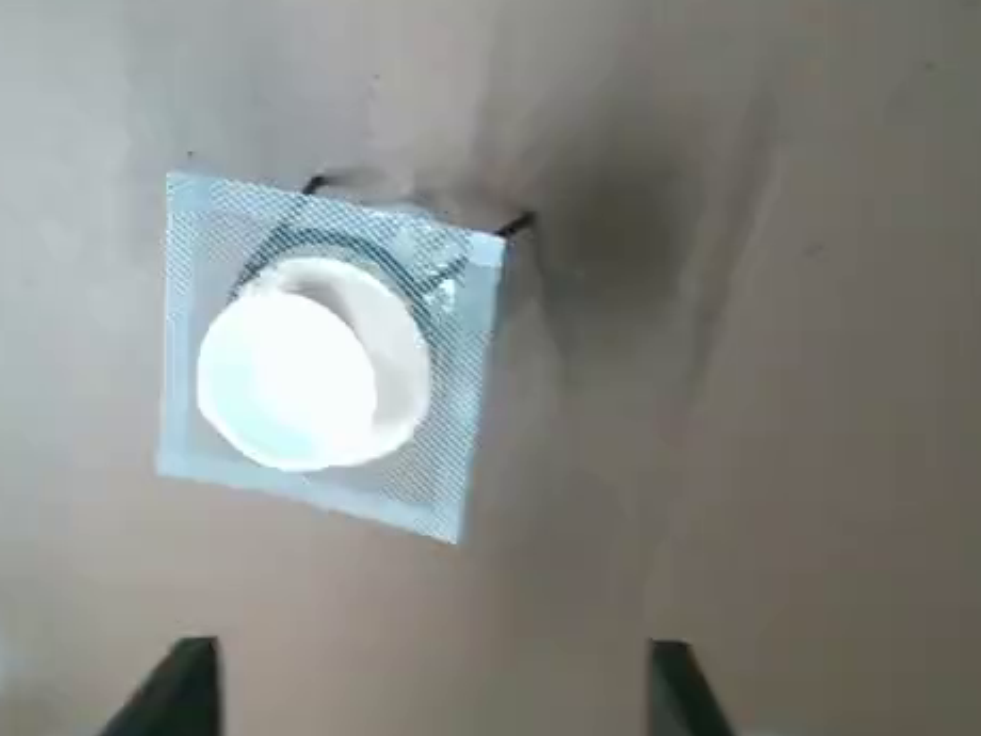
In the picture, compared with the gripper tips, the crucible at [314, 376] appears higher.
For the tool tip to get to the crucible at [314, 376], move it 0.06 metres to the left, 0.03 metres up and 0.16 metres forward.
